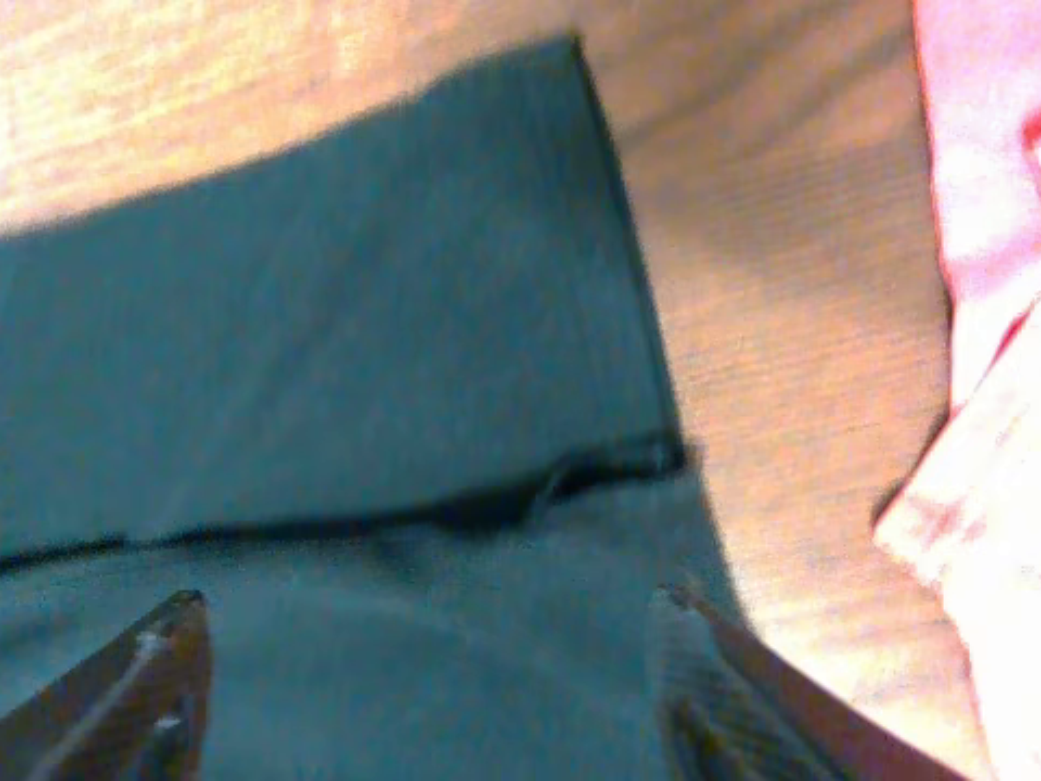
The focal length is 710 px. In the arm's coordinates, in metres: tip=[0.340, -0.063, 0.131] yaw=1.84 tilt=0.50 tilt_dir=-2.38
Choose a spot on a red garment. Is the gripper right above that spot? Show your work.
Red garment: pixel (1003, 521)
Going straight down, the gripper lands at: (535, 498)
Error right in the picture ≈ 0.129 m
Error up in the picture ≈ 0.000 m
Picture right, in the arm's axes = (cos(yaw), sin(yaw)) = (cos(1.84), sin(1.84)) = (-0.266, 0.964)
Picture up, in the arm's axes = (-sin(yaw), cos(yaw)) = (-0.964, -0.266)
Move = error right * picture right + error up * picture up = 0.129 * (-0.266, 0.964) + 0.000 * (-0.964, -0.266) = (-0.034, 0.124) m
Target = tip + move = (0.340, -0.063) + (-0.034, 0.124) = (0.306, 0.061) m
Length of the move = sqrt((-0.034)^2 + 0.124^2) = 0.129 m
Lined up (within 0.02 m)? 0.129 >= 0.02, so no
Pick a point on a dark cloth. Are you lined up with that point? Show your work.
Dark cloth: pixel (285, 391)
Going straight down, the gripper lands at: (535, 498)
Error right in the picture ≈ -0.091 m
Error up in the picture ≈ 0.034 m
Picture right, in the arm's axes = (cos(yaw), sin(yaw)) = (cos(1.84), sin(1.84)) = (-0.266, 0.964)
Picture up, in the arm's axes = (-sin(yaw), cos(yaw)) = (-0.964, -0.266)
Move = error right * picture right + error up * picture up = -0.091 * (-0.266, 0.964) + 0.034 * (-0.964, -0.266) = (-0.009, -0.097) m
Target = tip + move = (0.340, -0.063) + (-0.009, -0.097) = (0.331, -0.160) m
Length of the move = sqrt((-0.009)^2 + (-0.097)^2) = 0.097 m
Lined up (within 0.02 m)? 0.097 >= 0.02, so no
